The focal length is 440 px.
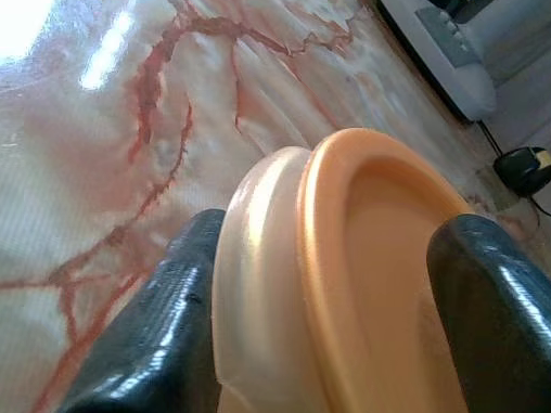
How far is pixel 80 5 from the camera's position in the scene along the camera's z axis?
0.189 meters

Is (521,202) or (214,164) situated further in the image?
(521,202)

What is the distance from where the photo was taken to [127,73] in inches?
7.32

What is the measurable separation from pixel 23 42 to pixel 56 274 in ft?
0.286

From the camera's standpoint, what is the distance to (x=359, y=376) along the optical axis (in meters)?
0.061

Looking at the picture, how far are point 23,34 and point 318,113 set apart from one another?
0.562ft

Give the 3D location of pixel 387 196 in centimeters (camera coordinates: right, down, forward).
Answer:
(3.2, -0.3, 12.5)

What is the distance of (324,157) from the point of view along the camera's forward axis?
9.1cm

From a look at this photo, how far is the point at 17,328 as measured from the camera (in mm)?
109

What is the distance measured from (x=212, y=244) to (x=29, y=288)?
0.203ft

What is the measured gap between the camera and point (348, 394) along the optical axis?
0.059 meters

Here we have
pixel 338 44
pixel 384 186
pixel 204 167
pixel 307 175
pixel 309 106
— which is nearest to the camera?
pixel 307 175

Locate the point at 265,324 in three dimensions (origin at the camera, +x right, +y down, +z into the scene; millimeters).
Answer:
(-1, 18, 66)

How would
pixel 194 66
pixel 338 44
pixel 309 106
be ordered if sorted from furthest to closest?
1. pixel 338 44
2. pixel 309 106
3. pixel 194 66

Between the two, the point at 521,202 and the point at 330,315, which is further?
the point at 521,202

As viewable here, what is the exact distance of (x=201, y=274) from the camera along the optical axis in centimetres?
7.1

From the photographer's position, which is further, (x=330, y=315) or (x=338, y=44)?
(x=338, y=44)

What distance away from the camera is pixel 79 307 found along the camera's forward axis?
0.121m

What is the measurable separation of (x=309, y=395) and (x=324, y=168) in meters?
0.043

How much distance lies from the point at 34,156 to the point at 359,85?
0.960 ft

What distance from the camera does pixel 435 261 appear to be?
0.313 ft

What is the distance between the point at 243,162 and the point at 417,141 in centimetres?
24.7

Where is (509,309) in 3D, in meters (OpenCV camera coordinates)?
(0.035, 0.015, 0.063)
